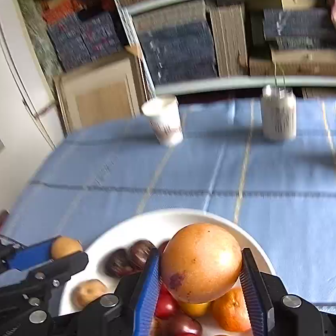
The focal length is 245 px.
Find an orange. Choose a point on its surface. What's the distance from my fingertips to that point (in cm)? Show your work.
Where the fingertips would meet: at (203, 261), depth ≈ 12.9 cm
Orange: at (202, 261), depth ≈ 10.5 cm
Ahead = object depth - fingertip depth = 10.5 - 12.9 = -2.4 cm
Right of the fingertips ≈ -0.1 cm
Down from the fingertips ≈ -0.6 cm
Distance = √(ahead² + right² + down²) = √((-2.4)² + (-0.1)² + (-0.6)²) = 2.5 cm
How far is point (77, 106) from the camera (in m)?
1.33
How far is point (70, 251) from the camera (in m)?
0.17
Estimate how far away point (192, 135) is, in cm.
50.8
